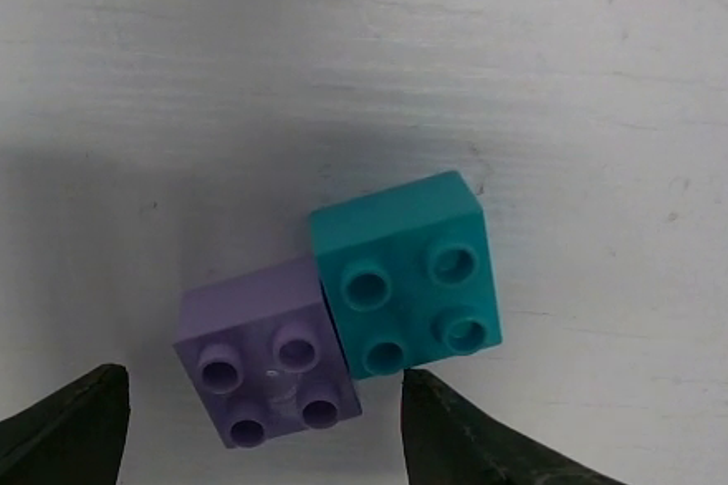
(1) Which of the light purple lego @ (x=268, y=374) or the cyan lego @ (x=404, y=273) would a right-to-left scan of the image pass over second?
Solution: the light purple lego
(2) Counting the cyan lego @ (x=404, y=273) and the light purple lego @ (x=268, y=374), how many lie further left in the image than the light purple lego @ (x=268, y=374): none or one?
Solution: none
(3) If the robot must leave behind whichever item appears nearer the bottom of the photo, which of the light purple lego @ (x=268, y=374) or the cyan lego @ (x=404, y=273) does it take?
Solution: the cyan lego
